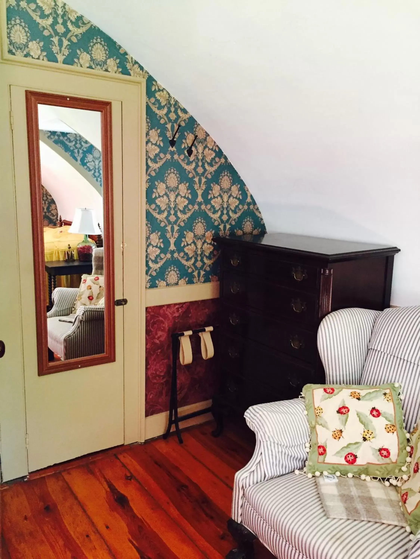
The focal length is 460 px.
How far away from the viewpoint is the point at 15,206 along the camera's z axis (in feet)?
7.57

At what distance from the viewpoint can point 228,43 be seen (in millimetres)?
2027

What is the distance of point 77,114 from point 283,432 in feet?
6.13

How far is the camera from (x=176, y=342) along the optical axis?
2.89m

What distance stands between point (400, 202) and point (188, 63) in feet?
4.18

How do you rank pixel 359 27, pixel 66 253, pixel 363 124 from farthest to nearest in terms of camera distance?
pixel 66 253 → pixel 363 124 → pixel 359 27

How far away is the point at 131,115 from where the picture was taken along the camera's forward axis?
8.44 feet

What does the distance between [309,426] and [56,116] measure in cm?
194

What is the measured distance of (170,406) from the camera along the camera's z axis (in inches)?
116

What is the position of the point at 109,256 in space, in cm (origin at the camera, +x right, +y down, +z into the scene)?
(-57, -13, 262)

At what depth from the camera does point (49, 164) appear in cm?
238

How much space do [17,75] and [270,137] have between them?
1312 millimetres

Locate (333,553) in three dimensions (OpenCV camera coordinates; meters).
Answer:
(0.40, 0.89, 1.50)

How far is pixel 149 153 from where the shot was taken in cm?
269

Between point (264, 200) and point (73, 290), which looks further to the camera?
point (264, 200)

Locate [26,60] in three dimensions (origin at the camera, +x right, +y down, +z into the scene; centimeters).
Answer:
(-88, -105, 221)

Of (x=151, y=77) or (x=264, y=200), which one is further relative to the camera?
(x=264, y=200)

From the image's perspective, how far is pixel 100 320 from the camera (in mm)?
2666

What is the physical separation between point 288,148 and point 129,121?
889 millimetres

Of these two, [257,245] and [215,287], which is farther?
[215,287]

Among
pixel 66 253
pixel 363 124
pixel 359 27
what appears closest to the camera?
pixel 359 27

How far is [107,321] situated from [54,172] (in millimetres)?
873

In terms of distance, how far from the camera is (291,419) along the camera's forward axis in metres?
1.98
